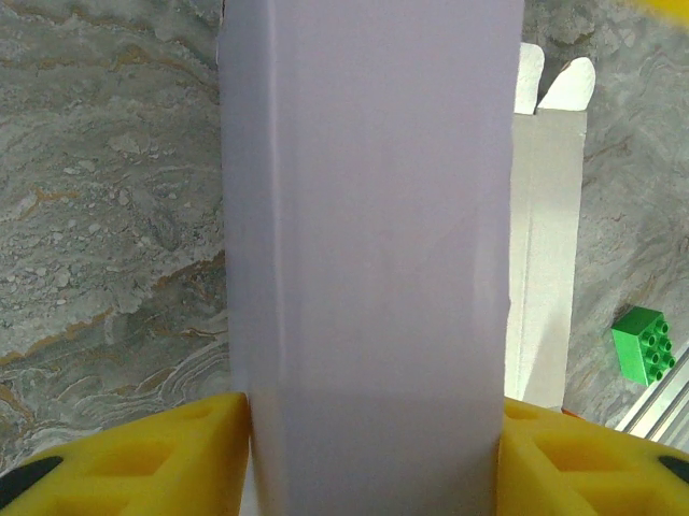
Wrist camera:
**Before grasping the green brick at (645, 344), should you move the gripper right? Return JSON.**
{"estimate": true}

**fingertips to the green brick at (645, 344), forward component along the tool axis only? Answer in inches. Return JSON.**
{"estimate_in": 7.0}

